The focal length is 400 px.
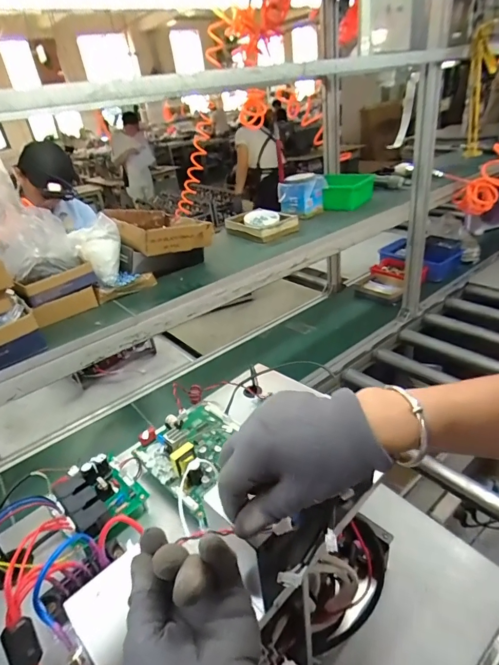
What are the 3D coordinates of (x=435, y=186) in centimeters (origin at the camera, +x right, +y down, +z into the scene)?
(67.6, -53.4, 144.4)

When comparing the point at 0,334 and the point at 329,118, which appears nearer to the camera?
the point at 0,334

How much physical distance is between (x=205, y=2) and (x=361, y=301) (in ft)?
3.664

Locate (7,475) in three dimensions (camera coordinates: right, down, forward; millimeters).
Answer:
(-608, 361, 999)

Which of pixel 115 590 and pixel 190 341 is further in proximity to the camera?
pixel 190 341

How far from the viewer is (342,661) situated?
1.956 ft

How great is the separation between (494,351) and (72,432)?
4.444ft

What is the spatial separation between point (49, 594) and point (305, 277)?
1.598 metres

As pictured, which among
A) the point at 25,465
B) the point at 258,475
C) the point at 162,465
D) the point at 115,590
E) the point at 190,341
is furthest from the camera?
the point at 190,341

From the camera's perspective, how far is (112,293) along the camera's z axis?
2.681 feet

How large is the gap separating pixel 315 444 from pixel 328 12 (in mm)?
1247

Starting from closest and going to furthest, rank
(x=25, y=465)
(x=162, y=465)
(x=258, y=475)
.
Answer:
(x=258, y=475)
(x=162, y=465)
(x=25, y=465)

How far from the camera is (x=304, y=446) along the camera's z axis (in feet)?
0.894

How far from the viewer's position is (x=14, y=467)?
1010 millimetres

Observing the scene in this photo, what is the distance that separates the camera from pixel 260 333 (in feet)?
4.798

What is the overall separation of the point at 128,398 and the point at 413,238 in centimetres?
113.4

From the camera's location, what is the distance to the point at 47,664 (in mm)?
346

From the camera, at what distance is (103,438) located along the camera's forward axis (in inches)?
45.42

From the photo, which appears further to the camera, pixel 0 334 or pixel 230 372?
pixel 230 372

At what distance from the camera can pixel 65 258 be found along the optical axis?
2.630ft

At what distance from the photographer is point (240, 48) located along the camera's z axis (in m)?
1.244

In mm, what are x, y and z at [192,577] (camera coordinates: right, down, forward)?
(-36, 156, 252)

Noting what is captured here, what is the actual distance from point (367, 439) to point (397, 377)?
1.074 metres
